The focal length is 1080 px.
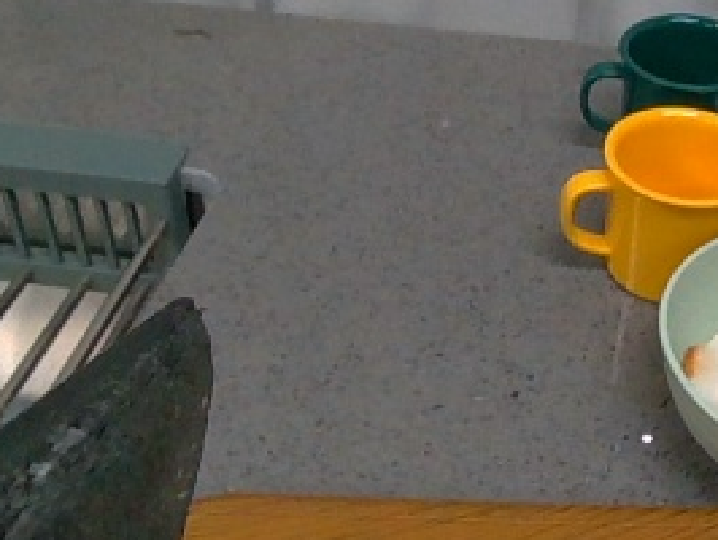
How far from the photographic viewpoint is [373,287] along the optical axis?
0.524m

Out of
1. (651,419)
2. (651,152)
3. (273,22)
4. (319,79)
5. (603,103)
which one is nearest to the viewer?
(651,419)

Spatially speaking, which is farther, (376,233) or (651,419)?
(376,233)

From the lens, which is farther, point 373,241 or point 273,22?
point 273,22

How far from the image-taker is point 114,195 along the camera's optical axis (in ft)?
1.993

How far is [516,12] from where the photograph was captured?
0.696 meters

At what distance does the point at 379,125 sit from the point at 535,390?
0.226 m

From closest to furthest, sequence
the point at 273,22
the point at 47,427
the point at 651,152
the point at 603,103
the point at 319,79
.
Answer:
the point at 47,427
the point at 651,152
the point at 603,103
the point at 319,79
the point at 273,22

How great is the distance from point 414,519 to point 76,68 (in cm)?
41.5

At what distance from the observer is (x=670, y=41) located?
1.876 feet

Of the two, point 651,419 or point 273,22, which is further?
point 273,22

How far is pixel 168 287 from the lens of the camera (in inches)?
21.01

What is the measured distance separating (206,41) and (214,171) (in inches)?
5.93

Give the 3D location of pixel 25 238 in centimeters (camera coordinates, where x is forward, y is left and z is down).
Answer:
(65.7, 18.6, -2.0)

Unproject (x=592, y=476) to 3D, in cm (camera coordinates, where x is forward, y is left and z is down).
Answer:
(42.8, -9.3, 8.1)

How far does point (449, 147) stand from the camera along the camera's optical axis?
2.010 ft

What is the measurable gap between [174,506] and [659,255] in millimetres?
407

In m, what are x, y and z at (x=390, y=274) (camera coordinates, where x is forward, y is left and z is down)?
(0.532, -0.016, 0.001)

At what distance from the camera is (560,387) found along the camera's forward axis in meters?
0.465

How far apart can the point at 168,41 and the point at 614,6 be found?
293mm

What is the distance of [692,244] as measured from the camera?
0.466 m

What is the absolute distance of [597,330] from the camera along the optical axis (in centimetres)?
49.0
